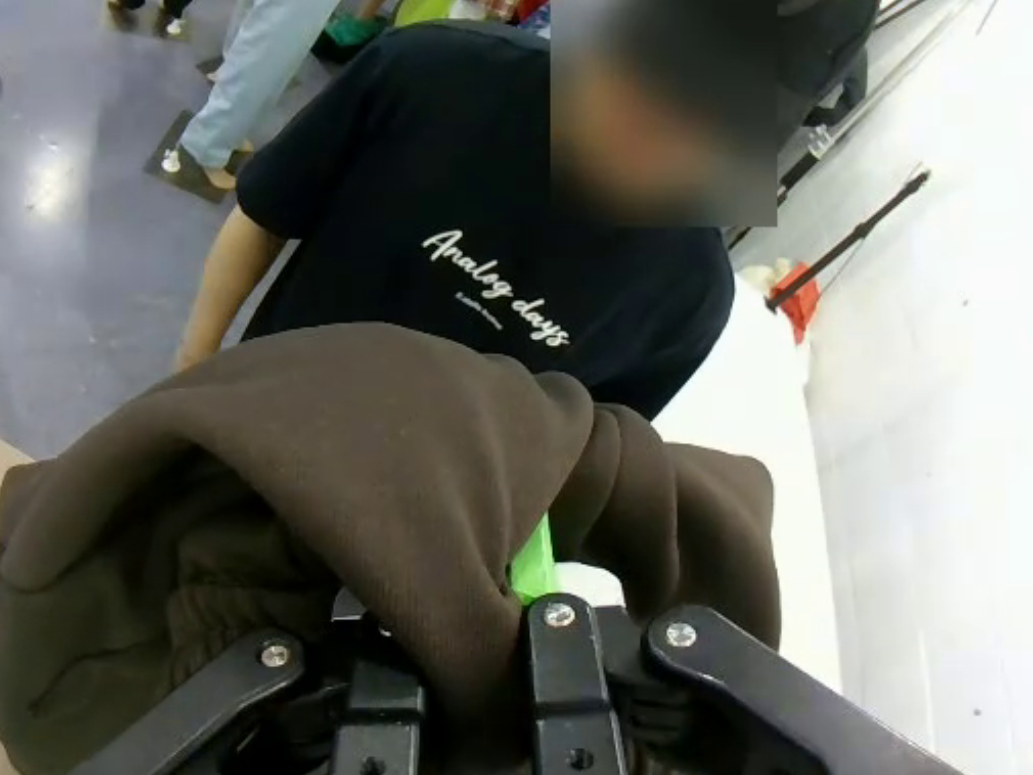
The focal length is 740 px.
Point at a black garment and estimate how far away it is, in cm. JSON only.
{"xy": [408, 174], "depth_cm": 61.8}
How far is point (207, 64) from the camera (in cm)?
259.4
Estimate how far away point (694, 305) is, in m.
0.68
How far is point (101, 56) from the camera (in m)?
2.30
